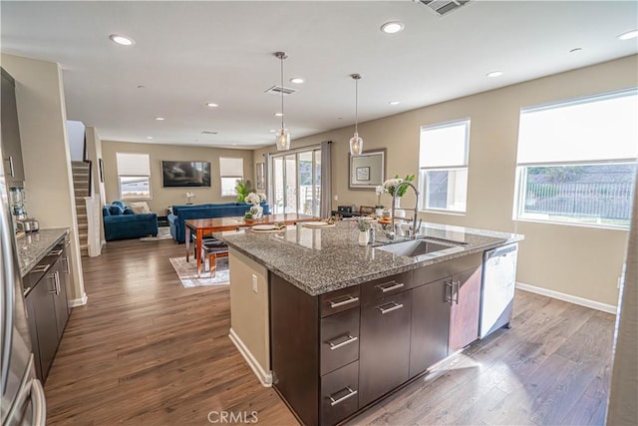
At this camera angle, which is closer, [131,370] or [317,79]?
[131,370]

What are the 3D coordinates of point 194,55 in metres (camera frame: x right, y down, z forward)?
(-1.19, -1.51, 2.82)

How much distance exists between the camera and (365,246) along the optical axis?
213 cm

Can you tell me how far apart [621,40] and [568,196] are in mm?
1558

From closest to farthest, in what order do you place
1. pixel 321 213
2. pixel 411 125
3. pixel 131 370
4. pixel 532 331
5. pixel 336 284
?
pixel 336 284 < pixel 131 370 < pixel 532 331 < pixel 411 125 < pixel 321 213

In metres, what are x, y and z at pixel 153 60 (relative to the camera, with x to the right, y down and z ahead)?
(-1.65, -1.52, 2.91)

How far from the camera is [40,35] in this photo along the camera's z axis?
7.88 ft

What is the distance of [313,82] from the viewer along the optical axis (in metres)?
3.59

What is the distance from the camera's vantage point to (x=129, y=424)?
1.67 metres

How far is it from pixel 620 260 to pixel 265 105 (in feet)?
15.7

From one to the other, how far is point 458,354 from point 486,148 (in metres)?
2.87

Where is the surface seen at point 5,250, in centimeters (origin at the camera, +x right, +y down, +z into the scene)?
(-93, 11, 87)

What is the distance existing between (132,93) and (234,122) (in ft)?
6.98

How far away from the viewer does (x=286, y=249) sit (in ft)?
6.59

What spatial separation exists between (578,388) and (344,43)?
3.13 meters

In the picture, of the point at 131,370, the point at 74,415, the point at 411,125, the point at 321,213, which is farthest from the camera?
the point at 321,213

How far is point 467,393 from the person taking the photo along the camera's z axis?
1.90m

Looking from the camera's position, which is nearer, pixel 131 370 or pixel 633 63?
pixel 131 370

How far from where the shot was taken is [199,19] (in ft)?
7.20

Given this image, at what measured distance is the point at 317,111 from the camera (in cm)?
505

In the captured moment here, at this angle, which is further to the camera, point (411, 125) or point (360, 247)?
point (411, 125)

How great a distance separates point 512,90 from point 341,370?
13.0 ft

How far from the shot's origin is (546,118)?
3492 mm
